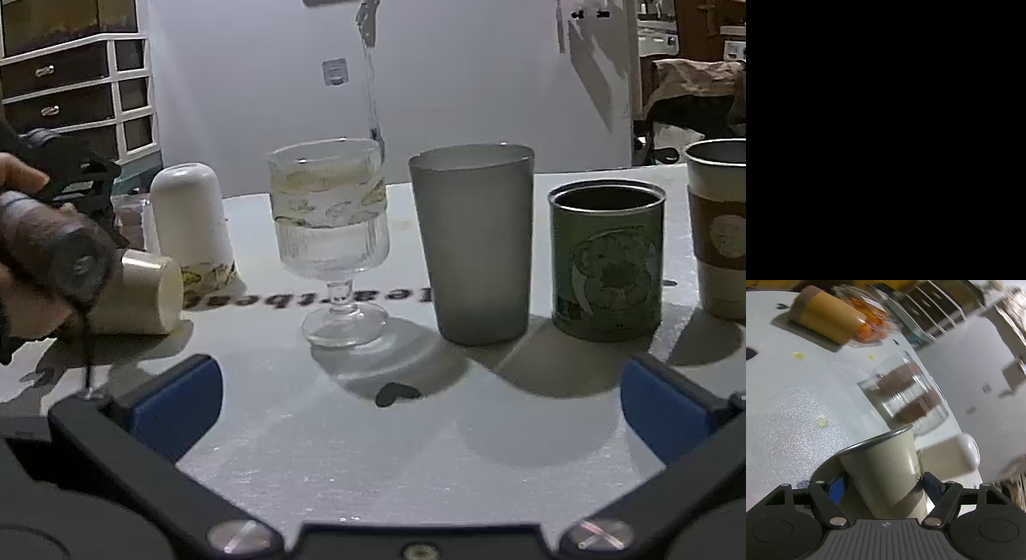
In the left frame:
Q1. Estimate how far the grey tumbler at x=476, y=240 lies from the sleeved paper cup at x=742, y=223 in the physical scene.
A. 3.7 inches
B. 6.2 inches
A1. B.

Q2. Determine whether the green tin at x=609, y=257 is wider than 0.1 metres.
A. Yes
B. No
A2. B.

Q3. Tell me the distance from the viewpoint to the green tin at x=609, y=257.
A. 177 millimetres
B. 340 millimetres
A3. B.

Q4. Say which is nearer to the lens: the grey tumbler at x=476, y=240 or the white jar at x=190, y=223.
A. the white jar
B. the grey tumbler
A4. B.

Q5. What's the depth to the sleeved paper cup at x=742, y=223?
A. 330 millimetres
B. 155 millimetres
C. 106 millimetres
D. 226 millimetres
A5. A.

